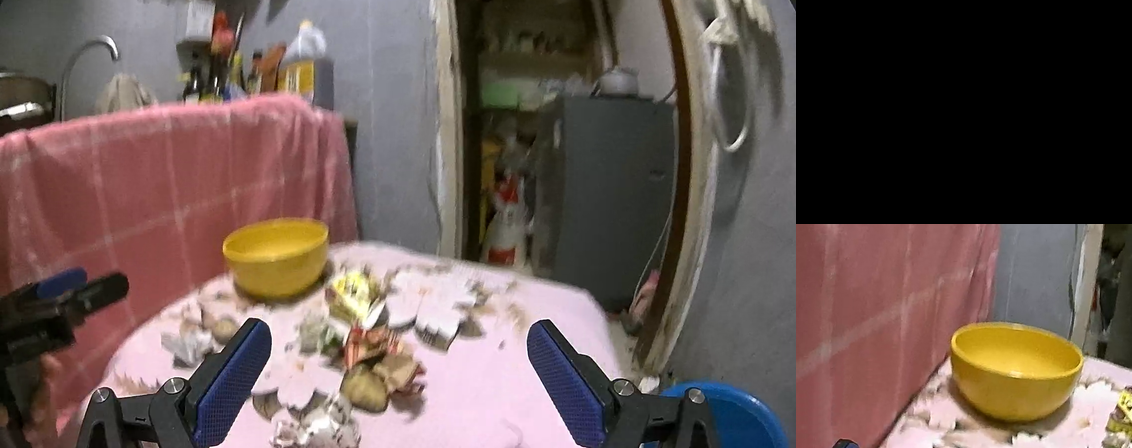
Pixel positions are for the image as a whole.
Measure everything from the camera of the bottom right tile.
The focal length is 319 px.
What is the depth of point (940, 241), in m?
0.29
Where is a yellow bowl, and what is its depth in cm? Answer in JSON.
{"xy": [1016, 377], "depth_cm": 26.4}
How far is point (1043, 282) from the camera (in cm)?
72.3
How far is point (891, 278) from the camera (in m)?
0.21
